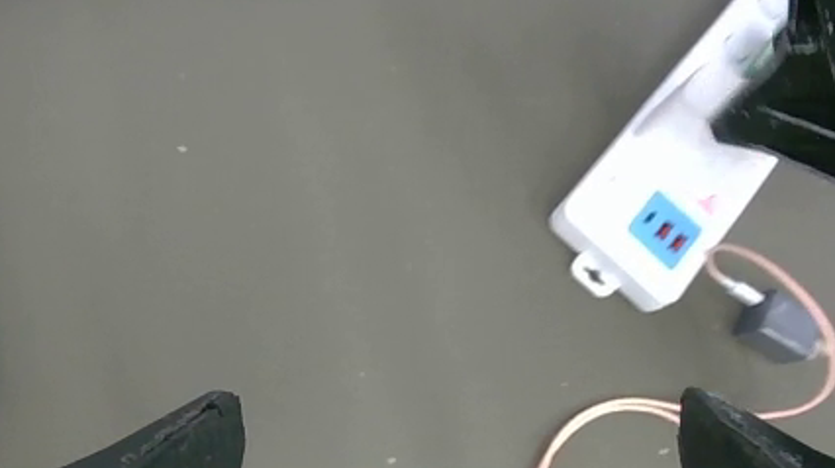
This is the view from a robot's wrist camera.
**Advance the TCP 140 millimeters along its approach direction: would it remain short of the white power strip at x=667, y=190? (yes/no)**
Yes.

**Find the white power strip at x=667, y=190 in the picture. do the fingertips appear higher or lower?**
Lower.

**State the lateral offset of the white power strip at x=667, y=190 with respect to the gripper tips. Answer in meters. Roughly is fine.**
Right: 0.11 meters.

